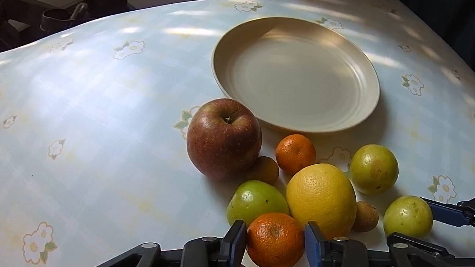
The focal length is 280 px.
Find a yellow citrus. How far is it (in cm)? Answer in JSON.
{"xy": [318, 194], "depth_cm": 20.1}
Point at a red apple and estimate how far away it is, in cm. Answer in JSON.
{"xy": [224, 138], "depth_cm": 20.1}
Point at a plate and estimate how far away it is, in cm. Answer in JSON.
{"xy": [300, 76], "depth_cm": 32.3}
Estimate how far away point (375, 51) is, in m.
0.392
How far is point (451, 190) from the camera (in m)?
0.283
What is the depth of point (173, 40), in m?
0.329
